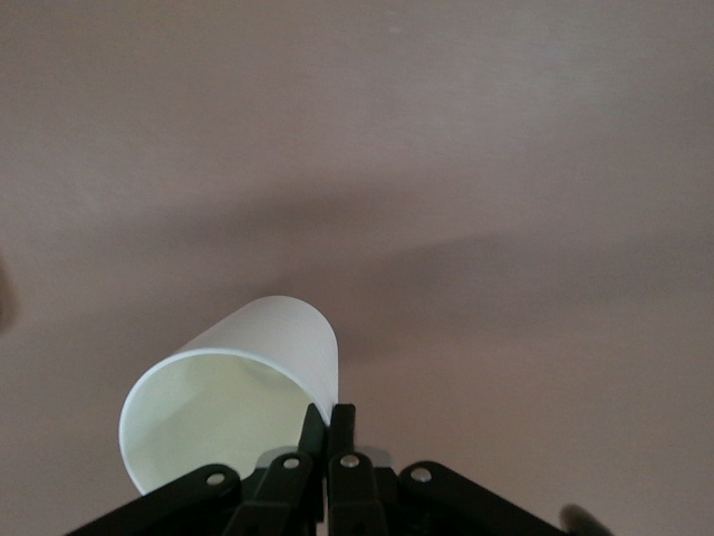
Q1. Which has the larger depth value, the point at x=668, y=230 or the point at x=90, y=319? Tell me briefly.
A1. The point at x=90, y=319.

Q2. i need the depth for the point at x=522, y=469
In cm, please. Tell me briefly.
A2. 32.4 centimetres or so.

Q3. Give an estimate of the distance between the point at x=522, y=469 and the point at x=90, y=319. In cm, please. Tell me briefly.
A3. Estimated: 34.2 centimetres.

